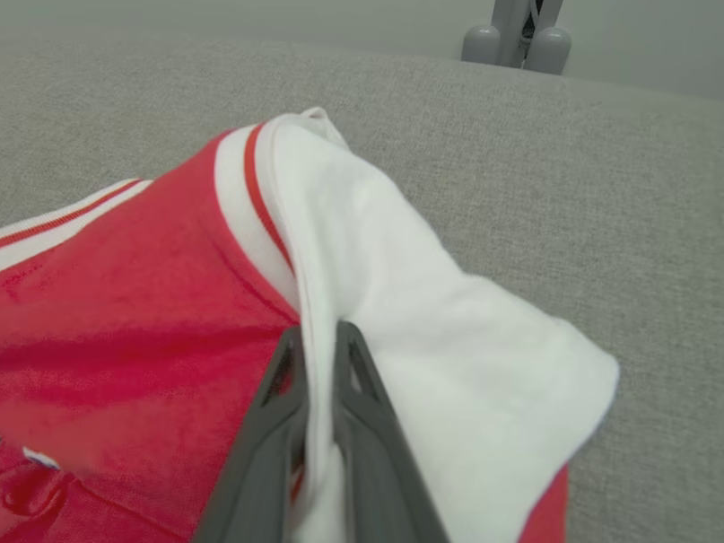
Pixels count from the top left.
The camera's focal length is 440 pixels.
Need the camera-distance difference: the point at (138,6) minus the point at (59,179).
37.4 cm.
Who's farther from the camera here, the point at (671,52) or the point at (593,110)?
The point at (671,52).
Judge whether the point at (651,117) lies more than 32 cm away from the camera. Yes or no?
No.
Which of these two is further from the camera: the point at (218,48), the point at (520,144)?
The point at (218,48).
What distance separates the point at (671,52) from the point at (520,144)?
38.9 cm.
